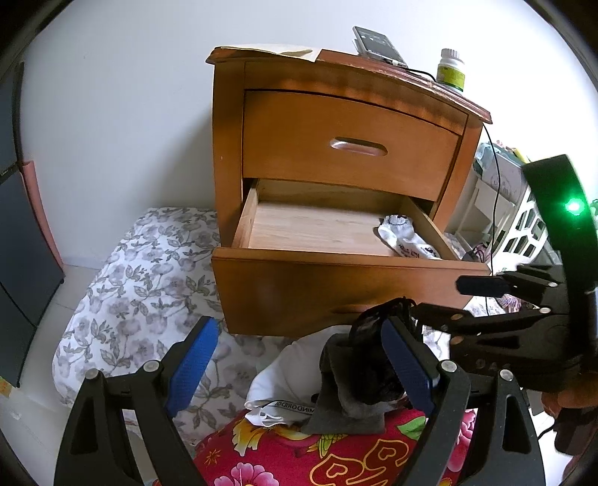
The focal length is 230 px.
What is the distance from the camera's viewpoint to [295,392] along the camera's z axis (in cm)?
26.8

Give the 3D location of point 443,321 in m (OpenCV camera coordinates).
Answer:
(0.099, 0.044, 0.129)

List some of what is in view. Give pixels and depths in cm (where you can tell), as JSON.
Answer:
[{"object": "remote", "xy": [378, 45]}, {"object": "white garment", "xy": [288, 378], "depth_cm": 27.5}, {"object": "bottle", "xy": [451, 71]}, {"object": "grey sock", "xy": [344, 408]}, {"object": "red floral cushion", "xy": [299, 456]}, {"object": "white basket", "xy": [523, 224]}]

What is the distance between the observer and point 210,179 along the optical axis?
726mm

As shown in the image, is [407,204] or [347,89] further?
[407,204]

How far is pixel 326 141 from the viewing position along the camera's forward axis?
1.057ft

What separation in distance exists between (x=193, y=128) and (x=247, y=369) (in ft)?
2.33

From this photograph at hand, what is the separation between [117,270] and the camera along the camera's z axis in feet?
1.66

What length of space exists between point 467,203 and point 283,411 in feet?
3.34

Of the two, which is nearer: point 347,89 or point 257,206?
point 347,89

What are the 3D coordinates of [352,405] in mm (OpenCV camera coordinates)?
(51, 139, 177)

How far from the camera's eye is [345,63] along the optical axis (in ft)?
0.71

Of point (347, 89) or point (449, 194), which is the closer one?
point (347, 89)

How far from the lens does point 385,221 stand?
0.48 m

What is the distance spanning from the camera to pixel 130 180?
0.69m

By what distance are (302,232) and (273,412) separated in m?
0.31

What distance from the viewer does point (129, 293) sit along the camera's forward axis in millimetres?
457

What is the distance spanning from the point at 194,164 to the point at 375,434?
33.10 inches
